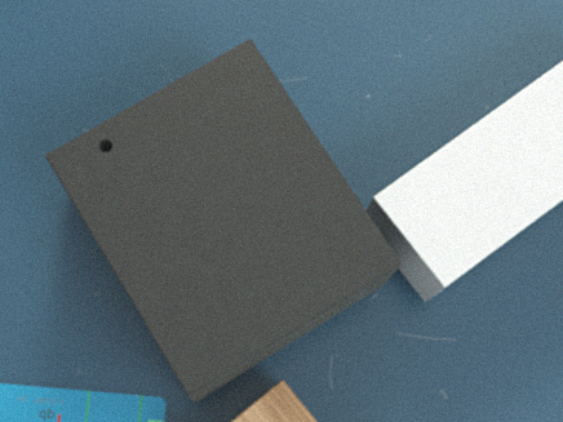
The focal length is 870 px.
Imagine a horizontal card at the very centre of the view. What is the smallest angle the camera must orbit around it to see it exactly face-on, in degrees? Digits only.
15
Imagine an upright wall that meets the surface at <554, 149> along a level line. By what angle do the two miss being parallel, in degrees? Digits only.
90
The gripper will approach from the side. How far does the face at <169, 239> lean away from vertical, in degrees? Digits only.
90
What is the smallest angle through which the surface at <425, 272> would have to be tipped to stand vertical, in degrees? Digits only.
1
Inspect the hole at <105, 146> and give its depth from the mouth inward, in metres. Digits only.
0.009
